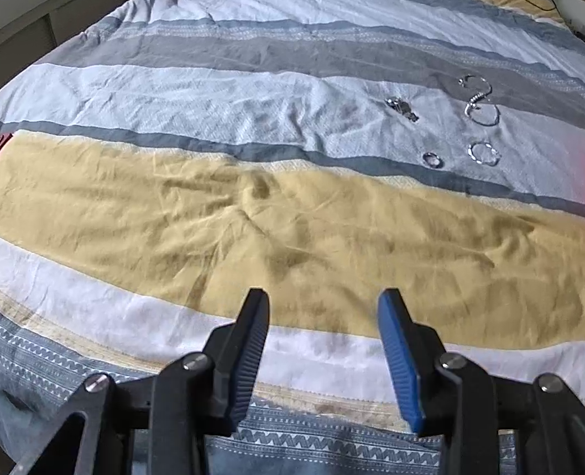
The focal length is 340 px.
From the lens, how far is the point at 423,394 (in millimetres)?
70

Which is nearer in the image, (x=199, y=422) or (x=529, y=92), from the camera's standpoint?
(x=199, y=422)

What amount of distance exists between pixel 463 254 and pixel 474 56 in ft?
1.638

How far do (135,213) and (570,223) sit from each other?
457mm

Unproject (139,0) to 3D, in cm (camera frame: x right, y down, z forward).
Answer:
(-48.1, -68.5, 75.3)

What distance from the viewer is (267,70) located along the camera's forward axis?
0.470 m

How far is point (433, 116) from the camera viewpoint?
15.46 inches

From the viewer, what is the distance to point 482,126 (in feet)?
1.259

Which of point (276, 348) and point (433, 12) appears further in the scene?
point (433, 12)

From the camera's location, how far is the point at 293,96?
41.2 cm

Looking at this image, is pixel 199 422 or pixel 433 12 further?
pixel 433 12

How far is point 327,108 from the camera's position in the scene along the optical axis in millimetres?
394

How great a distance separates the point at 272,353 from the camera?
0.746ft

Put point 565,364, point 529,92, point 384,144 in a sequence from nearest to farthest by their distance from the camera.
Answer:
point 565,364 < point 384,144 < point 529,92

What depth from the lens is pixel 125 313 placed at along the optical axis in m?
0.243

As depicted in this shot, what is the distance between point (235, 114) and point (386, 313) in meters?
0.349

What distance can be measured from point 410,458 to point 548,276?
0.208 m

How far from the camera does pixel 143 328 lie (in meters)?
0.237

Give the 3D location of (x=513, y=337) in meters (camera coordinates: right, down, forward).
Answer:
(0.171, 0.083, 0.218)

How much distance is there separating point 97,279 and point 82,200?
0.106 metres

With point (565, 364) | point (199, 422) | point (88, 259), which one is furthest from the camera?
point (88, 259)

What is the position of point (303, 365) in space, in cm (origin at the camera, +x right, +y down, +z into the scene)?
(0.6, 8.7, 21.9)

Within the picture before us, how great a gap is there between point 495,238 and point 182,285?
0.279m
